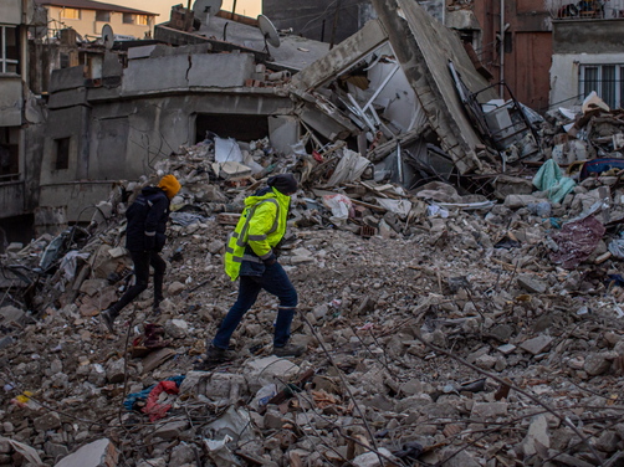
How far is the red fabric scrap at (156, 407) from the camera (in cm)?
625.8
